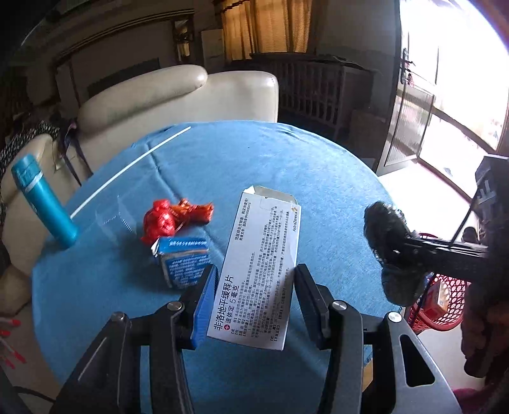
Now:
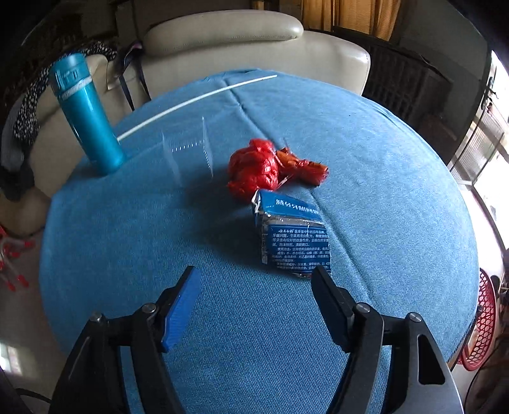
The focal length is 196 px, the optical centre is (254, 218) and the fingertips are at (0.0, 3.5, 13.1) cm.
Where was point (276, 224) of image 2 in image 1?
[170, 259]
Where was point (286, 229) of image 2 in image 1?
[177, 261]
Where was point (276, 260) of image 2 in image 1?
[176, 283]
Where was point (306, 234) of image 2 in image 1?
[192, 261]
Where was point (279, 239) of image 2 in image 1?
[173, 268]
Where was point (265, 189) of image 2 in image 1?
[164, 237]
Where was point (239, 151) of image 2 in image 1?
[147, 212]
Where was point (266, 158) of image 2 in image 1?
[161, 214]
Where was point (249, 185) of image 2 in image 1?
[154, 236]
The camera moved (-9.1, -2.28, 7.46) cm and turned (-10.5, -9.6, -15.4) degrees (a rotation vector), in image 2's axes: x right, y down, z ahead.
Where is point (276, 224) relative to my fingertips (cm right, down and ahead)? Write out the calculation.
Match in image 1: (170, 259)
Lens distortion: too large to triangulate
Depth ≈ 17.2 cm
Right of the camera = (x − centre x) × depth ÷ focal length = (276 − 254) × 17.2 ÷ 196 = 1.9 cm
Down from the camera = (y − centre y) × depth ÷ focal length = (224 − 218) × 17.2 ÷ 196 = 0.5 cm
Offset = (right, down, depth) − fingertips = (1.9, 0.5, 17.2) − (0.0, 3.5, 13.1) = (1.9, -3.0, 4.1) cm
Between the fingers? no
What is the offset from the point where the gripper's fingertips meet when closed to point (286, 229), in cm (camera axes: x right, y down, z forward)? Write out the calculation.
Match in image 1: (177, 261)
Lens distortion: too large to triangulate
Depth ≈ 17.2 cm
Right of the camera = (x − centre x) × depth ÷ focal length = (286 − 254) × 17.2 ÷ 196 = 2.8 cm
Down from the camera = (y − centre y) × depth ÷ focal length = (229 − 218) × 17.2 ÷ 196 = 1.0 cm
Offset = (right, down, depth) − fingertips = (2.8, 1.0, 17.2) − (0.0, 3.5, 13.1) = (2.8, -2.5, 4.1) cm
Between the fingers? no
